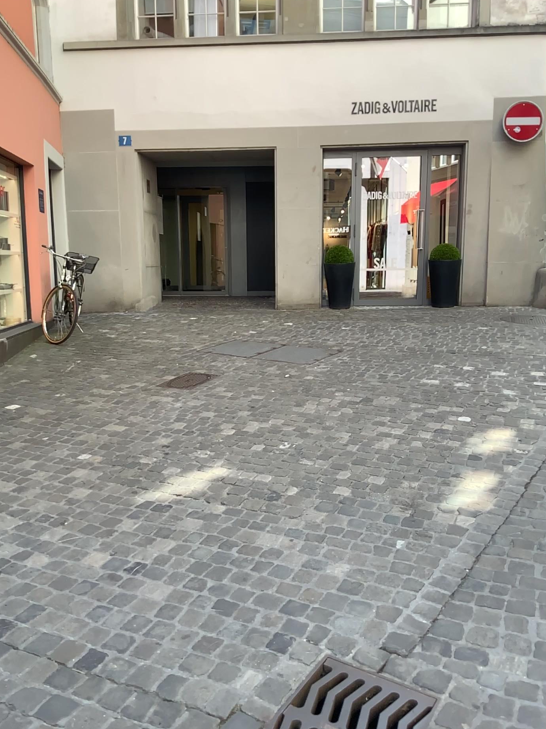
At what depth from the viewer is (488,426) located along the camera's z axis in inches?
163

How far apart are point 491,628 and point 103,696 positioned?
4.17 ft

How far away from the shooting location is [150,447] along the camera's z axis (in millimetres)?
3956

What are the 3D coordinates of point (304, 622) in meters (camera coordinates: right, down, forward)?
(0.11, 0.90, 2.21)

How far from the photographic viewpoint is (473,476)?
3354 mm

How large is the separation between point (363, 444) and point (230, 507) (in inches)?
44.0

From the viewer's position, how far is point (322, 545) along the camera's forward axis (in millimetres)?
2717

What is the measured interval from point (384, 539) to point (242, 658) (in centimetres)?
93

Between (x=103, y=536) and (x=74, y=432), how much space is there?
5.17ft

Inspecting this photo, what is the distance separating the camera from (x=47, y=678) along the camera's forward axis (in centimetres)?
198

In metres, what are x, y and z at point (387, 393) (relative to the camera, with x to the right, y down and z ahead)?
(0.88, 0.23, 4.86)

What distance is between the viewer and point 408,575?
2.47 meters

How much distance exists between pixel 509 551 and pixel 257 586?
3.45ft

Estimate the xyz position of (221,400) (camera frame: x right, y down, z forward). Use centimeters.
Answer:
(-40, 28, 489)

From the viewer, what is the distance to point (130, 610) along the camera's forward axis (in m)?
2.30

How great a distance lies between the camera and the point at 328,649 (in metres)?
2.08

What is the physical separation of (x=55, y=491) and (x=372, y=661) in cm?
199

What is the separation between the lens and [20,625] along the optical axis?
2.24m
